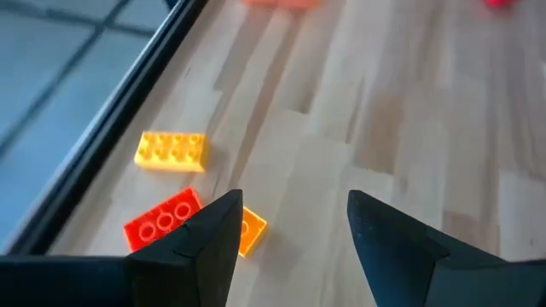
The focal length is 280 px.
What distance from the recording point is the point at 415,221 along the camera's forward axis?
7.9cm

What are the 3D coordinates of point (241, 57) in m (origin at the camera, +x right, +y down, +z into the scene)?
(-0.040, -0.118, 0.331)

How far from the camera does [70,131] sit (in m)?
1.401

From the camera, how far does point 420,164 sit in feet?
0.835

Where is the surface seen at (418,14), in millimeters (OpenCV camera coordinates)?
(179, -177, 342)

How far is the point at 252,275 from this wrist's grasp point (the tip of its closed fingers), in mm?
141

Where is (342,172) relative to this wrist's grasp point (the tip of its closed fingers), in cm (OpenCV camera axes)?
(5.3, -0.4, 14.8)

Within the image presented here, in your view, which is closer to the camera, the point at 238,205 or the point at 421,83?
the point at 238,205

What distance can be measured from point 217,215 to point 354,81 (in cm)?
26.5

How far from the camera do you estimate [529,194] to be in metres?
0.235

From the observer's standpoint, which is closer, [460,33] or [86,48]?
[460,33]

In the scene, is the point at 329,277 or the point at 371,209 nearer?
the point at 371,209

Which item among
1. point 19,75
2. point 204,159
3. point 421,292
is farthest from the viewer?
point 19,75

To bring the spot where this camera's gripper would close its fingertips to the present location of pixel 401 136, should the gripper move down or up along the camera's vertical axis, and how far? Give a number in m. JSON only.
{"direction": "up", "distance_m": 0.038}

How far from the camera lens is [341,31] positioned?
339mm

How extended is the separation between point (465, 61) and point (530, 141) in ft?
0.351

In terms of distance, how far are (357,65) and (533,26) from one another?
213mm

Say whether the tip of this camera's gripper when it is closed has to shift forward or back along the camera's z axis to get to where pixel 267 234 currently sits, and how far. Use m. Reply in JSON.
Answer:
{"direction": "forward", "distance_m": 0.128}

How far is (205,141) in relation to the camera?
266mm

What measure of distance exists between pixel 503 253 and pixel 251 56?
0.309 metres

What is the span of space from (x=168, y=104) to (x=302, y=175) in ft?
0.559

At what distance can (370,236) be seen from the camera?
0.289ft

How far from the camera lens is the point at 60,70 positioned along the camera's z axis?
1622mm

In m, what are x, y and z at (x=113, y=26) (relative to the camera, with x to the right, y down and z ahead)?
(-1.043, -0.844, 1.773)

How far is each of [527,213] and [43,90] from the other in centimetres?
206.3

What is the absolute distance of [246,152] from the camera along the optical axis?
27.4 centimetres

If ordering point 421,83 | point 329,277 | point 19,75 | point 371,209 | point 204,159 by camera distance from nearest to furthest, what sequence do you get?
point 371,209, point 329,277, point 204,159, point 421,83, point 19,75
